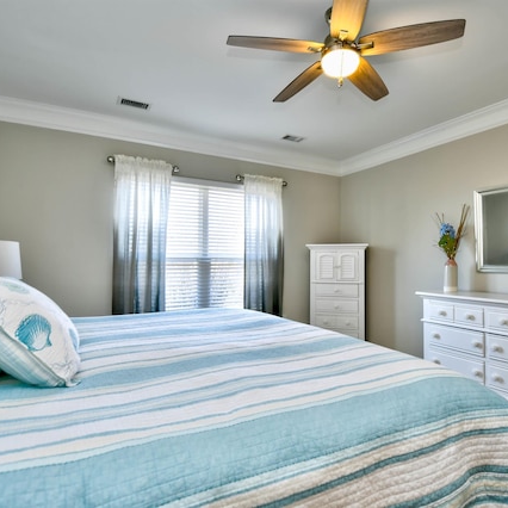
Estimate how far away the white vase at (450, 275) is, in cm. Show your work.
Edges: (450, 259), (450, 293)
Physical size ~ 32.5 cm
Apparent size = 293 - 259 = 34 px
Focal length ~ 330 px
Depth = focal length * physical size / apparent size = 330 * 32.5 / 34 = 315.4 cm
